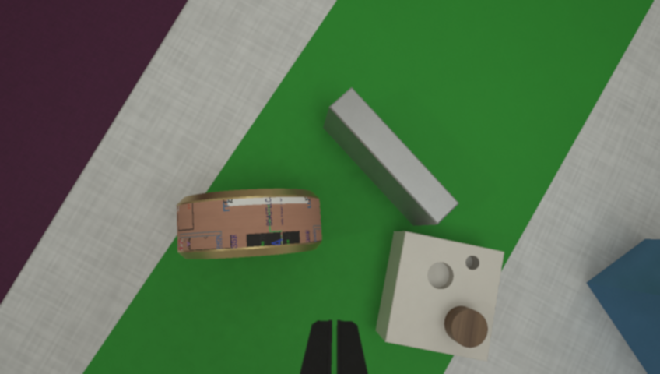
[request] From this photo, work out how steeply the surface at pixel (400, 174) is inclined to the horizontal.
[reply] 1°.
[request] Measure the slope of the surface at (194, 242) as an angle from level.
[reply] 39°.
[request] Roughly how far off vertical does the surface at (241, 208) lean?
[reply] 89°.
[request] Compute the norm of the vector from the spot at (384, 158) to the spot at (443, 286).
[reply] 4 inches.
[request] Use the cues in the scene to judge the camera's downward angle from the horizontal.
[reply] 83°.
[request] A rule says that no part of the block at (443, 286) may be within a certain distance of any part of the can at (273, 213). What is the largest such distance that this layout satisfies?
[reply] 2 inches.
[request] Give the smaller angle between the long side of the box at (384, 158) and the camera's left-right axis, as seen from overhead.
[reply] 47°.
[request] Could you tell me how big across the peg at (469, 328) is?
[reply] 1 inch.
